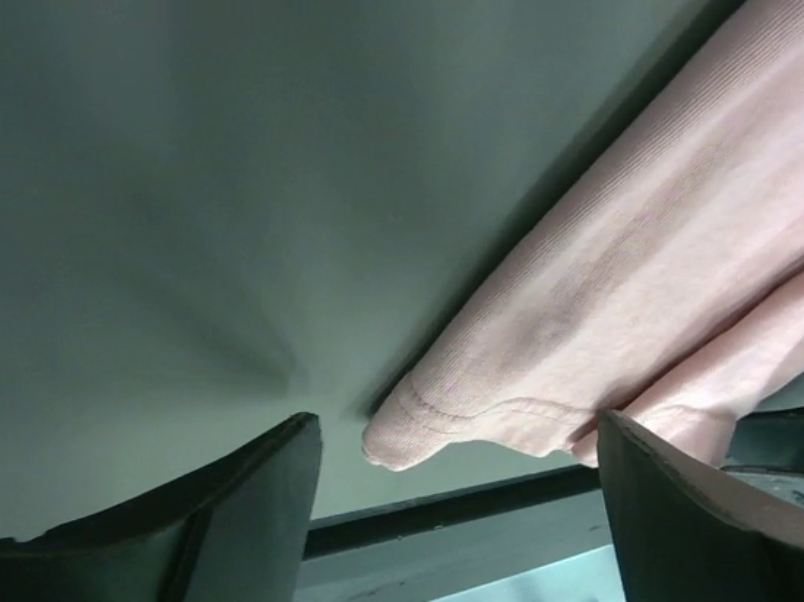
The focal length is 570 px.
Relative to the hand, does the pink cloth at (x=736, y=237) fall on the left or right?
Right.
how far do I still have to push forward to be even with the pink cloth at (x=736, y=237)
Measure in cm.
Approximately 5.5 centimeters.
